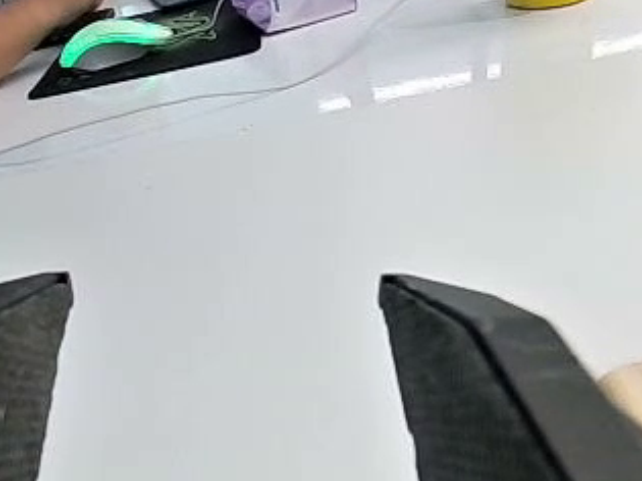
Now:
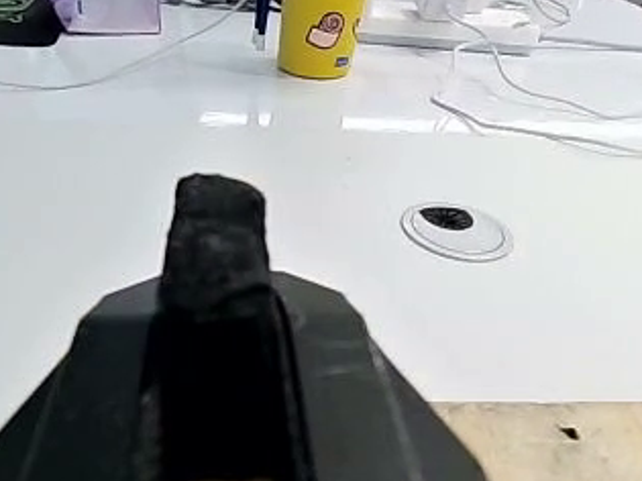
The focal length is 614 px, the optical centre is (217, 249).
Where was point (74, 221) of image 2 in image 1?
[408, 205]
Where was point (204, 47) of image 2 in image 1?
[417, 9]
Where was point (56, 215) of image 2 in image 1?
[384, 203]
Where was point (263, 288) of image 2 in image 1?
on the gripper
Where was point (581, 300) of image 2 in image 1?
out of view
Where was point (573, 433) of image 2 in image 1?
out of view
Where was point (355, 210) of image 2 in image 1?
out of view
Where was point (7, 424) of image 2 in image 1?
on the gripper
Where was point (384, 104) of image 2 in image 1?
out of view
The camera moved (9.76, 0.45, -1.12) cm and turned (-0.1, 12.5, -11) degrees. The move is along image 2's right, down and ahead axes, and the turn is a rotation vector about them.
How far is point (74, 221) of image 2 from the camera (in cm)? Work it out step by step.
Same point in image 1: (408, 205)
Lens distortion: small
Without the rotation = (408, 205) rotated by (0.1, -12.5, 11) degrees = (274, 229)
Parallax in x = 274 - 74 = 200 px
Pixels from centre = 274 - 217 = 57 px
Depth = (focal length · move right - pixels from centre · move ahead) / parallax = (614 · 9.76 - 57 · (-1.12)) / 200 = (5992.64 - (-63.84)) / 200 = 6056.48 / 200 = 30.3 cm
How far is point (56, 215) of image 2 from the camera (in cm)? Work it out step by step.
Same point in image 1: (384, 203)
Lens distortion: small
Without the rotation = (384, 203) rotated by (0.1, -12.5, 11) degrees = (252, 223)
Parallax in x = 252 - 56 = 196 px
Pixels from centre = 252 - 217 = 35 px
Depth = (focal length · move right - pixels from centre · move ahead) / parallax = (614 · 9.76 - 35 · (-1.12)) / 196 = (5992.64 - (-39.2)) / 196 = 6031.84 / 196 = 30.8 cm
